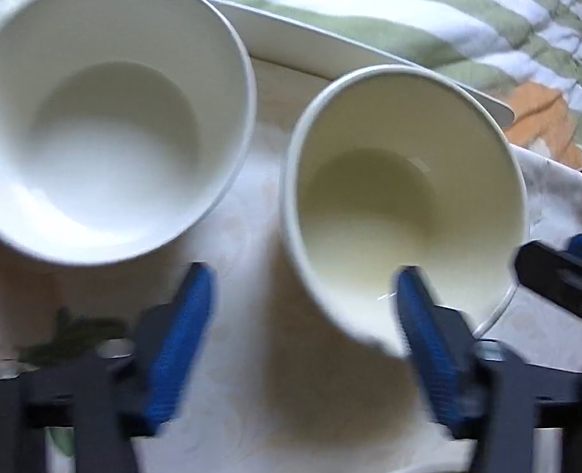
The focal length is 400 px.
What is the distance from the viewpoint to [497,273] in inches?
6.12

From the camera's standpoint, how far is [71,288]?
15.4 centimetres

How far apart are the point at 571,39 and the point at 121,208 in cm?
81.6

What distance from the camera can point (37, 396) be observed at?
0.232 feet

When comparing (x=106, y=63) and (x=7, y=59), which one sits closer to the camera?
(x=7, y=59)

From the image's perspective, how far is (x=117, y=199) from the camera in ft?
0.541

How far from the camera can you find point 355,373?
186 millimetres

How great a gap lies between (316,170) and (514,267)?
3.71 inches

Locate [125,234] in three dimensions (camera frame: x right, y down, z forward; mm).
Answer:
(-71, 1, 163)

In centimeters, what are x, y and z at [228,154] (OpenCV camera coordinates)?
(-2.1, -2.8, 13.4)

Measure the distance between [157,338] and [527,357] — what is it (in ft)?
0.751

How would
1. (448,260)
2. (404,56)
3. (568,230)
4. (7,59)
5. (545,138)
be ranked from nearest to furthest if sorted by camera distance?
(7,59), (448,260), (568,230), (404,56), (545,138)

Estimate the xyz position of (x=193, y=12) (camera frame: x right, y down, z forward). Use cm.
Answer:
(-3.8, -8.3, 13.2)

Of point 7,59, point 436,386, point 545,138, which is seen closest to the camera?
point 436,386

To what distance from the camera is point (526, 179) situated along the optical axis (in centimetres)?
22.9

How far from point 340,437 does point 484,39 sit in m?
0.527

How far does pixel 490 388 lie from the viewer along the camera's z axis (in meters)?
0.070

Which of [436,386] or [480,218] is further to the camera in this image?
[480,218]

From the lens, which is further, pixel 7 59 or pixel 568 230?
pixel 568 230

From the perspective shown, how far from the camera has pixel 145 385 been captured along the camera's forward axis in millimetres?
77

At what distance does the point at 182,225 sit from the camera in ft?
0.391

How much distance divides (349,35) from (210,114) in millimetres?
300

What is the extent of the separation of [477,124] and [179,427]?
0.188 m
